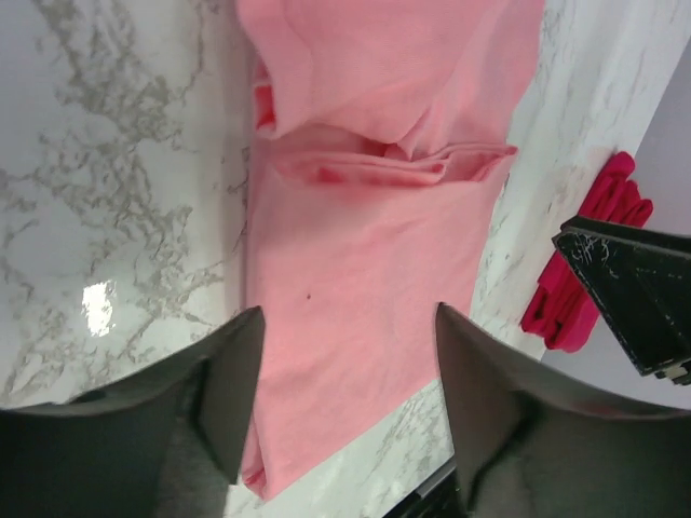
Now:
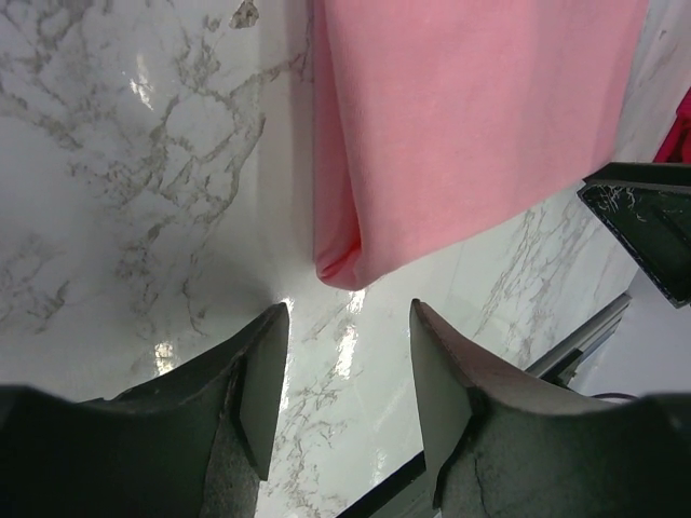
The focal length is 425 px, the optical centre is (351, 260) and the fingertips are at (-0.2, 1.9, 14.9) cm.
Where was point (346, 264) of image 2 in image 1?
[260, 479]
